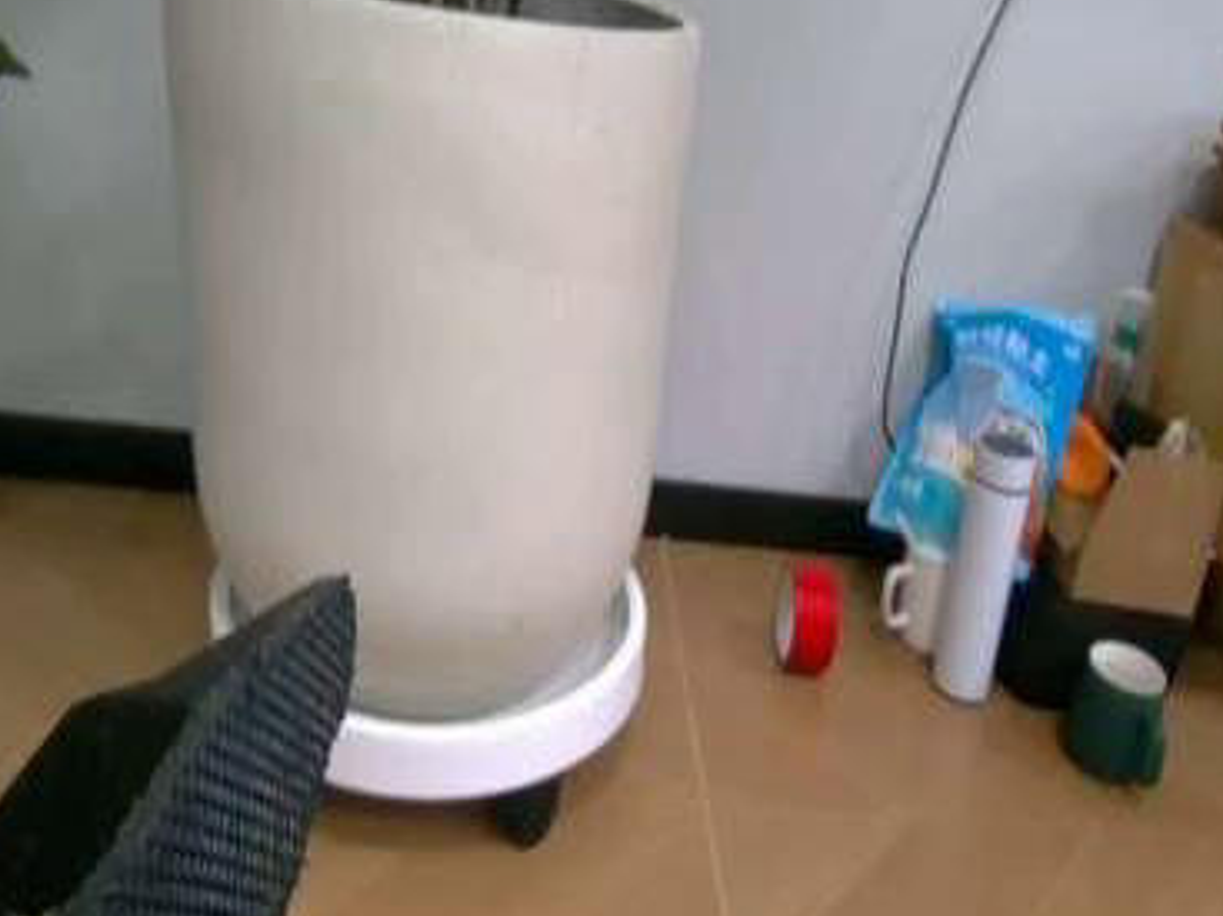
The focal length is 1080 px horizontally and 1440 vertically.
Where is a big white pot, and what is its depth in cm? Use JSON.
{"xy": [431, 194], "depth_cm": 69.6}
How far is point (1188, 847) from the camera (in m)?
1.08
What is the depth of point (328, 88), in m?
0.68
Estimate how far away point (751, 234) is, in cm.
128.8
